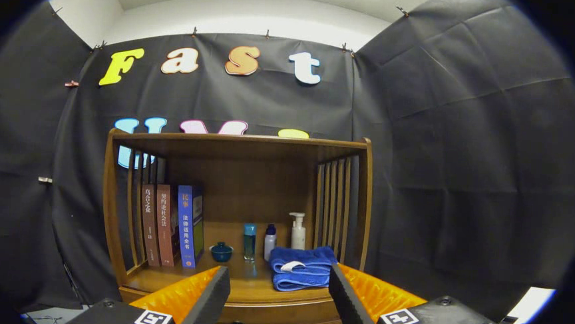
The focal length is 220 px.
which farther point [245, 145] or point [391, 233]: point [391, 233]
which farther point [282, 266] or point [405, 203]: point [405, 203]
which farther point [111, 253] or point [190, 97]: point [190, 97]
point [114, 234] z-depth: 31.8 cm
